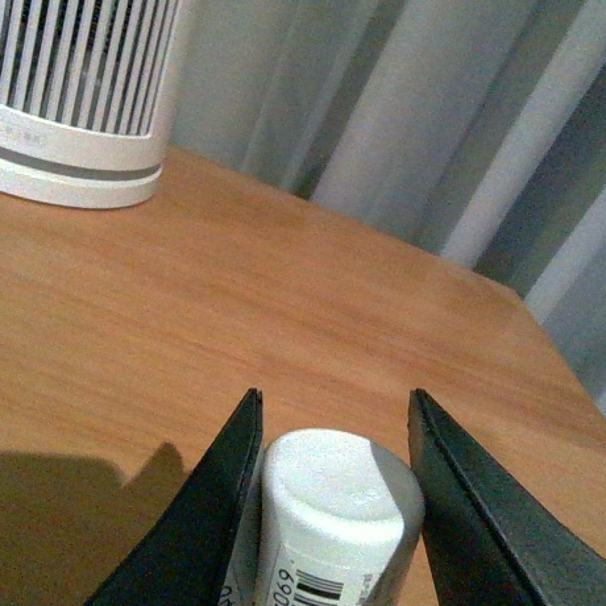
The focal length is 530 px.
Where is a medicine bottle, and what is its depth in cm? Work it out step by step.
Position in the image: (336, 502)
Endpoints: (263, 515), (421, 526)
Size in pixels = sqrt((421 - 263)**2 + (526 - 515)**2) = 158 px
Actual size ~ 2.4 cm
Depth = focal length * actual size / size in pixels = 530 * 2.4 / 158 = 8.1 cm
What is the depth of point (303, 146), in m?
0.482
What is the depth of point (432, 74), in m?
0.419
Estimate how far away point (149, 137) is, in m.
0.276
